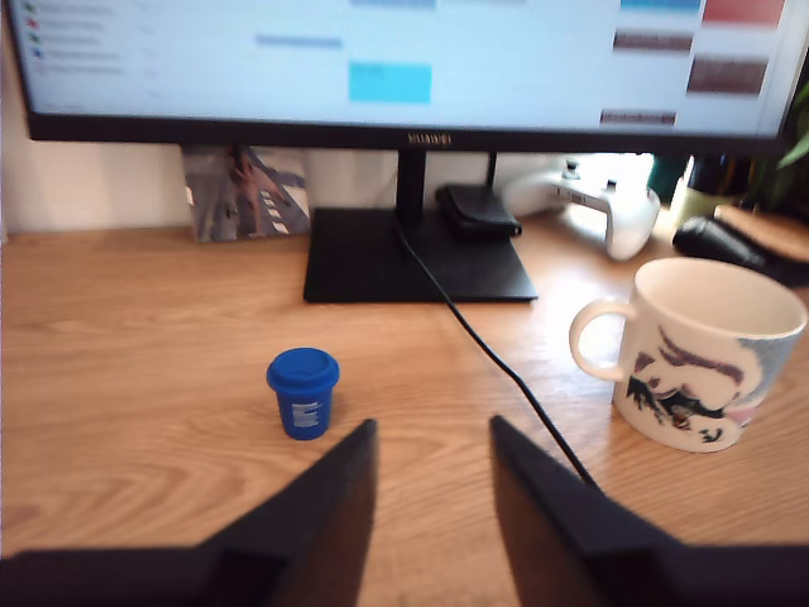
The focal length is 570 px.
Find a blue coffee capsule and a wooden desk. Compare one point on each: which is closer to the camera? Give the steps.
Blue coffee capsule: pixel (302, 393), depth ≈ 27.2 cm
Wooden desk: pixel (127, 381), depth ≈ 33.2 cm
Compare the depths: 27.2 < 33.2
Closer: blue coffee capsule
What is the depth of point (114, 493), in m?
0.262
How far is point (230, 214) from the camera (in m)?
0.496
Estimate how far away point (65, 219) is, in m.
0.506
